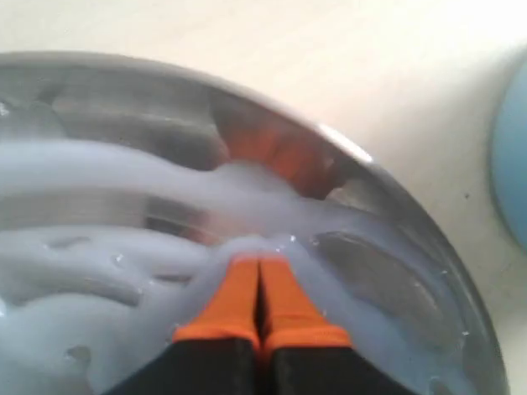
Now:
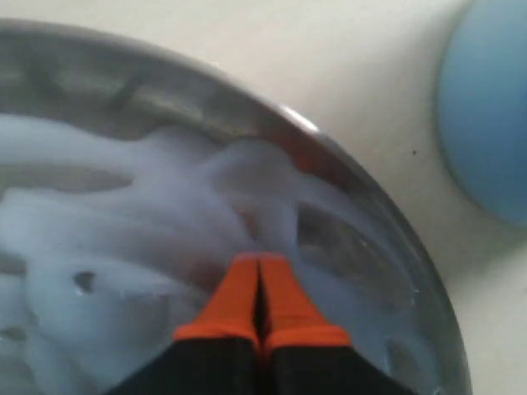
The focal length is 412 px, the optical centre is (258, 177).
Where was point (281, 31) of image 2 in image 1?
[346, 73]
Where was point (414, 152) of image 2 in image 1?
[466, 196]
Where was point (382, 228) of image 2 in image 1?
[434, 269]
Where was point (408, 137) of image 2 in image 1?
[462, 180]
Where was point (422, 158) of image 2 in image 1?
[475, 202]
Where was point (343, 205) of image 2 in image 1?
[397, 244]
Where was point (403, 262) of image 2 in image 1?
[453, 305]
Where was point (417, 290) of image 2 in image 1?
[466, 334]
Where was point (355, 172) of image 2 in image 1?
[410, 212]
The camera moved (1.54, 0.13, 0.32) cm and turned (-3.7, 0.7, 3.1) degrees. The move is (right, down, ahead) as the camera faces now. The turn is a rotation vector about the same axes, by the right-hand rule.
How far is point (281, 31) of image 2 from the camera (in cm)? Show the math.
Match in image 1: (346, 73)
Lens distortion: small
With the camera's turn undone = (346, 73) rotated by (3.7, -0.7, -3.1) degrees = (336, 40)
Disparity in x = 336 - 281 = 55 px
Pixels from centre = 336 - 258 = 78 px
Depth = (focal length * move right - pixels from centre * move ahead) / disparity = (412 * 1.54 - 78 * 0.32) / 55 = (634.48 - 24.96) / 55 = 609.52 / 55 = 11.1 cm
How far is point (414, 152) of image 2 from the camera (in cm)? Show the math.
Match in image 1: (466, 196)
Lens distortion: small
With the camera's turn undone = (466, 196) rotated by (3.7, -0.7, -3.1) degrees = (460, 158)
Disparity in x = 460 - 414 = 46 px
Pixels from centre = 460 - 258 = 202 px
Depth = (focal length * move right - pixels from centre * move ahead) / disparity = (412 * 1.54 - 202 * 0.32) / 46 = (634.48 - 64.64) / 46 = 569.84 / 46 = 12.4 cm
